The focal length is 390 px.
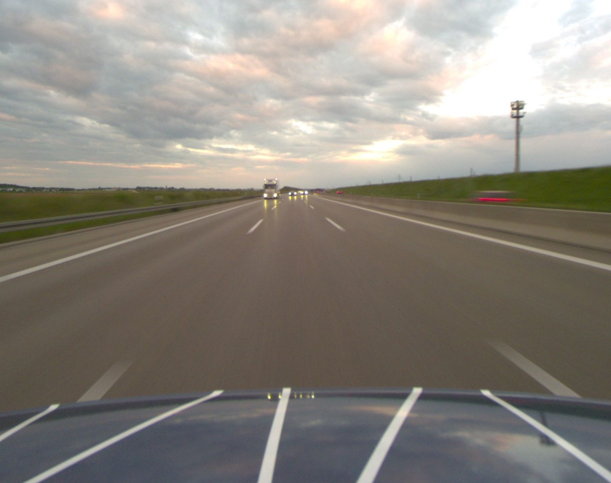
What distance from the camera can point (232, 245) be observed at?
11989 mm

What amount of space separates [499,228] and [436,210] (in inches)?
230

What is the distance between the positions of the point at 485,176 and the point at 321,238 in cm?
6227

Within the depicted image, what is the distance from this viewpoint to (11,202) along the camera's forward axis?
1706cm

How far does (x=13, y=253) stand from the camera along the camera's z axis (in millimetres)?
11142

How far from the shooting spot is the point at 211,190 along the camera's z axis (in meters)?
60.7

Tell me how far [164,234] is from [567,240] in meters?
13.3

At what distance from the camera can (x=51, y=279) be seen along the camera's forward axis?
7760 millimetres

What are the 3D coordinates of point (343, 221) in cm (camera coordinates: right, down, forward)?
(178, -102, 1898)

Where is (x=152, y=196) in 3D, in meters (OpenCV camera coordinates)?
(-13.92, -4.14, 34.16)

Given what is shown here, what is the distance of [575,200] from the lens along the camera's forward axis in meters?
39.3

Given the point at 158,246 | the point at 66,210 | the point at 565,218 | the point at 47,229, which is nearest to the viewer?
the point at 565,218

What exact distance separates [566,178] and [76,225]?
162ft

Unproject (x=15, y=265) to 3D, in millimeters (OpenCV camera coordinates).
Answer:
(-7185, 569, 9343)

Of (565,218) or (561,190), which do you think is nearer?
(565,218)

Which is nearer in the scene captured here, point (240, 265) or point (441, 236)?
point (240, 265)

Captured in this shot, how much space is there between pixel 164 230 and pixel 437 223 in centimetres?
1180

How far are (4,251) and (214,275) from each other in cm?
829

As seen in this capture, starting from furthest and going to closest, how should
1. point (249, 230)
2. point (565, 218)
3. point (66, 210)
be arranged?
point (66, 210) → point (249, 230) → point (565, 218)

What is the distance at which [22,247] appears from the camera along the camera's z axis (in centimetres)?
1238

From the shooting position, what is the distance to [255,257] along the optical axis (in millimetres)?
9788

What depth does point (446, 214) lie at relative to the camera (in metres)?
17.4

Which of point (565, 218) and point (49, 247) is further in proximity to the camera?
point (49, 247)
